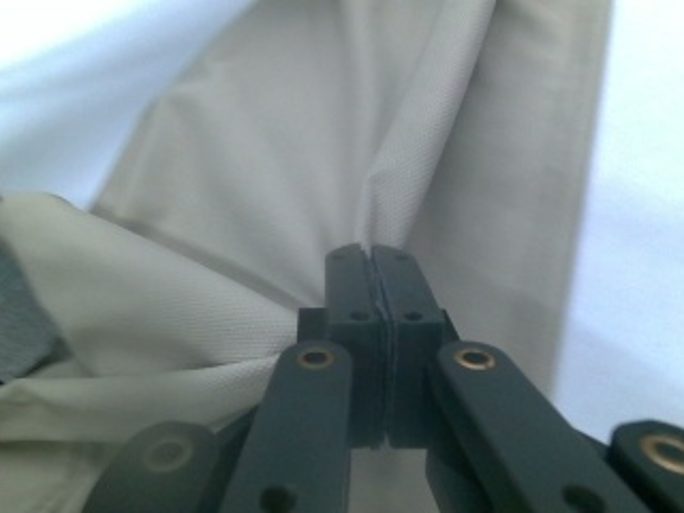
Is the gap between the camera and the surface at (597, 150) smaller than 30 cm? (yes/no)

Yes

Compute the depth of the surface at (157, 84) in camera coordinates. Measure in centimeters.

About 24.8 cm

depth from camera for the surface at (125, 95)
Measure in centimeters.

About 24.8 cm

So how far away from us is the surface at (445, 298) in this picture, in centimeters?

About 14.6 cm

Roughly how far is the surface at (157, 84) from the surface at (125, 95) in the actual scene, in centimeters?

About 1.9 cm

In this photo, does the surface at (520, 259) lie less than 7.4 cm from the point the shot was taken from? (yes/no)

No

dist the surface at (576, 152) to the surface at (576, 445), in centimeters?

About 14.3 cm

